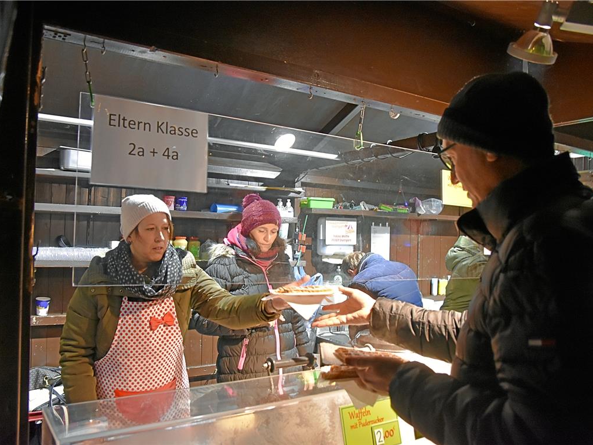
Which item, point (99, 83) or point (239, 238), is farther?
point (99, 83)

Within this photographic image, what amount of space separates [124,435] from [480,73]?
1.67 m

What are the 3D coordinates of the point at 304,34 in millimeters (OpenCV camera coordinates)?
(25, -547, 1263)

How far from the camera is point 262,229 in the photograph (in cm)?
134

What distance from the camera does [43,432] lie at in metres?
0.89

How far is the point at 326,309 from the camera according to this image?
143 cm

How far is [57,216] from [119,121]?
0.27 meters

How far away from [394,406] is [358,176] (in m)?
0.97

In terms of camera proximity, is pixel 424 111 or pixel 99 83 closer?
pixel 424 111

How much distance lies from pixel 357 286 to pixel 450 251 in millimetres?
463

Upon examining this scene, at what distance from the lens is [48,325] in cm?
300

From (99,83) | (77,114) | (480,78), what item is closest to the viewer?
(480,78)

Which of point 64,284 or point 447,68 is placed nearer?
point 447,68

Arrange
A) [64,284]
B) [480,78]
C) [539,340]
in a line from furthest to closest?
[64,284]
[480,78]
[539,340]

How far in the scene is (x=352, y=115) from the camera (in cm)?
281

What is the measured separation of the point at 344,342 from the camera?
296 cm

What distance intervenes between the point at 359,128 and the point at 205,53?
64cm

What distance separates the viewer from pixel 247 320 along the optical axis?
141cm

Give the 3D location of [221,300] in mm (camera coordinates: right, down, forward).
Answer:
(-253, 264, 1457)

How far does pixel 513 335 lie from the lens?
0.66m

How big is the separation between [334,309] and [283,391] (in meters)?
0.34

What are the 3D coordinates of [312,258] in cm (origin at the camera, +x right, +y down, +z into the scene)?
(5, 12, 145)

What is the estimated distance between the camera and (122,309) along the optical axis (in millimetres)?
1365
